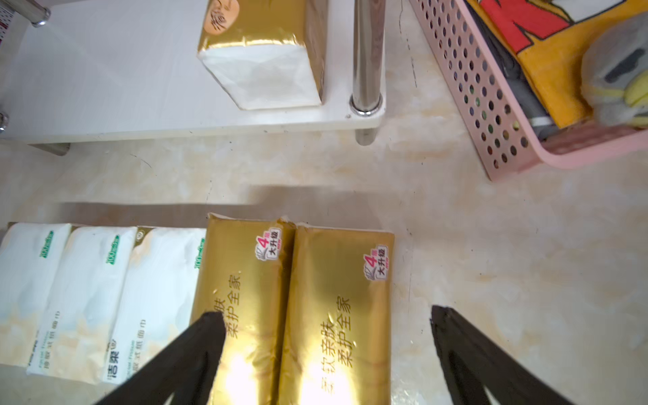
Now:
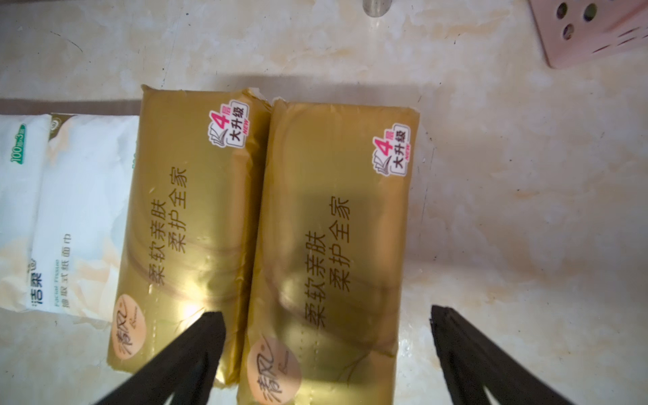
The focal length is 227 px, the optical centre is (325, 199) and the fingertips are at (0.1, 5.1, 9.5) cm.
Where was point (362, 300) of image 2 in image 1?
[361, 373]
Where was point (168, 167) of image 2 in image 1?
[227, 275]
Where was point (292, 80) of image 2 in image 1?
[306, 189]
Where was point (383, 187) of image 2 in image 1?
[372, 289]
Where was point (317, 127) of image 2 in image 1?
[327, 246]
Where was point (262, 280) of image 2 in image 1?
[290, 359]
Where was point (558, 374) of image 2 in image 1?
out of view
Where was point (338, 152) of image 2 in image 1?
[341, 264]
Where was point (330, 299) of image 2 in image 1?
[338, 373]
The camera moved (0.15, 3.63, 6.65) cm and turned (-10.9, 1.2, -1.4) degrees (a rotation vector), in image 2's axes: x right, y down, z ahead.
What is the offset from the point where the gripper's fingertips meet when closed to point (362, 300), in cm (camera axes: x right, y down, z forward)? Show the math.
In image 1: (361, 373)
Lens distortion: small, but non-square pixels can throw off triangulation
Estimated depth ≈ 11.0 cm
Right of the camera ≈ 1.8 cm
Down from the camera ≈ 4.6 cm
From the fingertips = (right, down, depth) - fingertips = (1.8, 4.6, 11.0) - (0.1, 5.1, 9.5) = (1.7, -0.5, 1.5) cm
If I closed now, would that point be between the fingertips? no
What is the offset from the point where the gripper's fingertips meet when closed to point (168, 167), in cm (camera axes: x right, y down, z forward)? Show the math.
In image 1: (227, 275)
Lens distortion: small, but non-square pixels can throw off triangulation
Estimated depth ≈ 12.5 cm
Right of the camera ≈ -8.7 cm
Down from the camera ≈ -1.6 cm
From the fingertips = (right, down, depth) - fingertips = (-8.7, -1.6, 12.5) - (0.1, 5.1, 9.5) = (-8.8, -6.7, 3.0) cm
If I closed now, would that point be between the fingertips? no
